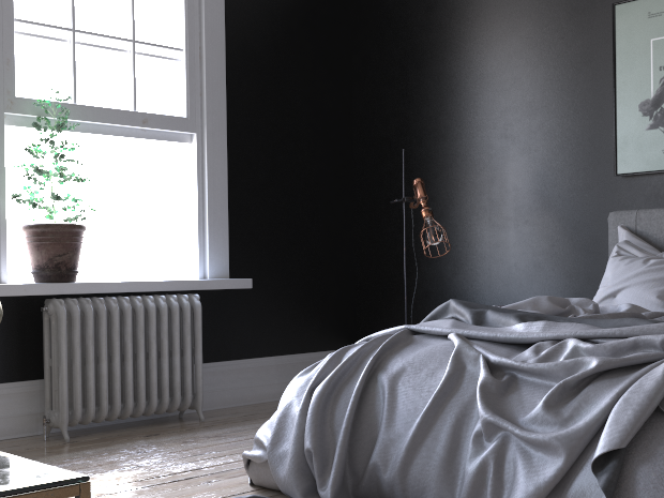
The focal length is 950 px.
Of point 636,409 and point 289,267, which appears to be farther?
point 289,267

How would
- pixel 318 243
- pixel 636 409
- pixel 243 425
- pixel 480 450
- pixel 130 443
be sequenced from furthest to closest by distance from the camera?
1. pixel 318 243
2. pixel 243 425
3. pixel 130 443
4. pixel 480 450
5. pixel 636 409

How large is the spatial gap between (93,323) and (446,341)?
8.22 ft

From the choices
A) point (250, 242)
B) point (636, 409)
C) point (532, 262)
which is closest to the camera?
point (636, 409)

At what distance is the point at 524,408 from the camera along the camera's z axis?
3220mm

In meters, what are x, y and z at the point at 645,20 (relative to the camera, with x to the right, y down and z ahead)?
(1.90, -1.38, 5.84)

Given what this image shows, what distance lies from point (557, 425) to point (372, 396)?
33.8 inches

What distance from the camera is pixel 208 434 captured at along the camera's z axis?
5584 millimetres

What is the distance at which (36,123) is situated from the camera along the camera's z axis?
5.41m

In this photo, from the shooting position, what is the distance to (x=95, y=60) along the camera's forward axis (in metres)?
5.96

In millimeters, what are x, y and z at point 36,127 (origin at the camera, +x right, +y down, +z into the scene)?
(-1690, -692, 5456)

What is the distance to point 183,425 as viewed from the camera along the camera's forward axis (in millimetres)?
5930

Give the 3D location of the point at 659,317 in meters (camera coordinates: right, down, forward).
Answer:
(1.52, 0.32, 4.42)

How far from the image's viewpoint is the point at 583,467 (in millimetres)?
2940

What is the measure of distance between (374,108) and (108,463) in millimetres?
3795

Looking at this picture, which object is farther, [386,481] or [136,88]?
[136,88]

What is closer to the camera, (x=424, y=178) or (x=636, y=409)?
(x=636, y=409)

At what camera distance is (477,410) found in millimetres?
3385

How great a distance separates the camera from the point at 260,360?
692 centimetres

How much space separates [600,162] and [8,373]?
388 cm

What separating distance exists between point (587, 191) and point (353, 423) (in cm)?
312

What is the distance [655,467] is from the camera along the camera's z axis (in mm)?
2783

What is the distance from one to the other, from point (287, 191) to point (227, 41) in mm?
1175
